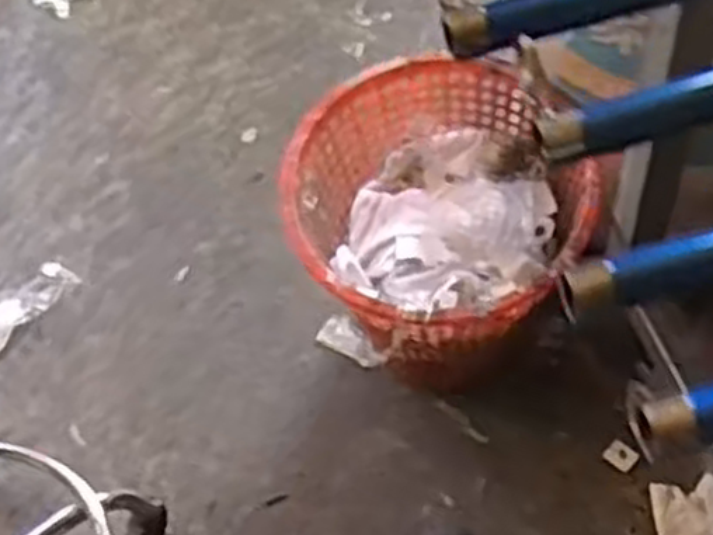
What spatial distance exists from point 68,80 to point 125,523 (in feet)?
2.078

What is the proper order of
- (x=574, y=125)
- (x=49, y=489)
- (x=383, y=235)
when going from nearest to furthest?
(x=574, y=125), (x=383, y=235), (x=49, y=489)

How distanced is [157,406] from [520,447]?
408 mm

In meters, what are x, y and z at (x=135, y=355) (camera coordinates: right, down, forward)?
(-0.251, 0.104, 1.224)

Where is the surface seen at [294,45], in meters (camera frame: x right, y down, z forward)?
(-0.078, -0.288, 1.424)

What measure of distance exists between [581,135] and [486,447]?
33.87 inches

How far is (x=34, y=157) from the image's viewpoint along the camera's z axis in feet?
4.488

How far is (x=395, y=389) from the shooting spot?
45.13 inches

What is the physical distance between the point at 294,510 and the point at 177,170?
0.465m

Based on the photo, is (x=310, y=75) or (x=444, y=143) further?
(x=310, y=75)

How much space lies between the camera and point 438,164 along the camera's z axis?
1097mm

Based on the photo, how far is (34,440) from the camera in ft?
3.842

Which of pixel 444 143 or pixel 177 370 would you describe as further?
pixel 177 370

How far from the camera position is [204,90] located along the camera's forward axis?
139.0 centimetres

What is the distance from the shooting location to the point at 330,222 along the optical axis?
1096mm

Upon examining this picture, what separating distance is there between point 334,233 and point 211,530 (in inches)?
13.33

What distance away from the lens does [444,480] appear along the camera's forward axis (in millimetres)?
1097

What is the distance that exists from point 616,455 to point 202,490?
444 mm

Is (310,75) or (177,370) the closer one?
(177,370)

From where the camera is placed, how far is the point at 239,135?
4.410 ft

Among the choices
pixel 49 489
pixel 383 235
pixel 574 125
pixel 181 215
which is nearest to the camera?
pixel 574 125

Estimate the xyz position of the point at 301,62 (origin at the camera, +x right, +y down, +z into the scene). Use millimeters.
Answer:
(-68, -263, 1405)

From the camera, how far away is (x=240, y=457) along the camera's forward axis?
113.5 cm
